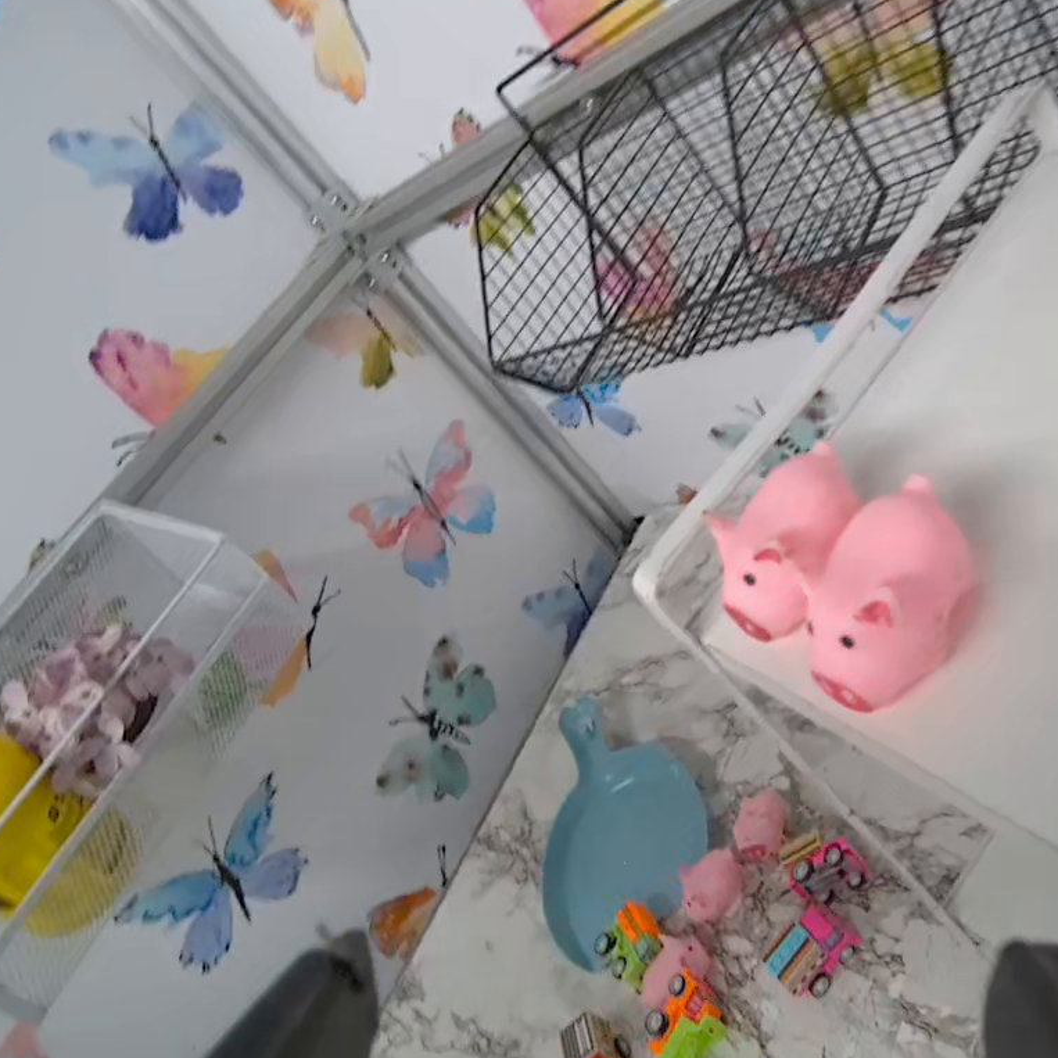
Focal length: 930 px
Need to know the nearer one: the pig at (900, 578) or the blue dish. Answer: pig
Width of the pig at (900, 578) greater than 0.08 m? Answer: No.
